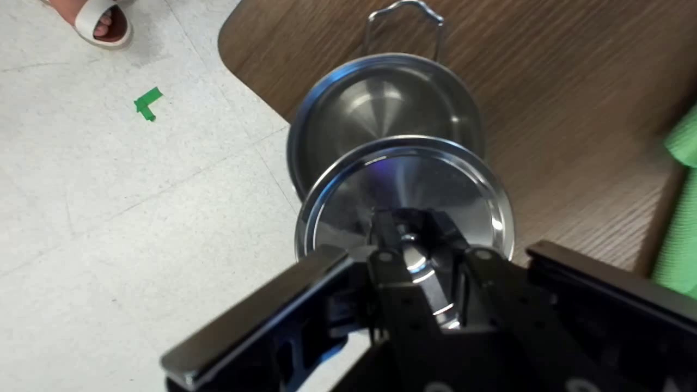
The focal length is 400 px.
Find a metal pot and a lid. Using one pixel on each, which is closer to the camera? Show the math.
Metal pot: pixel (390, 94), depth ≈ 20.0 cm
Lid: pixel (412, 170), depth ≈ 17.4 cm
Compare the depths: 17.4 < 20.0
Answer: lid
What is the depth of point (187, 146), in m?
0.931
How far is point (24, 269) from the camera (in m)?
1.069
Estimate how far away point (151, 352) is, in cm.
117.5
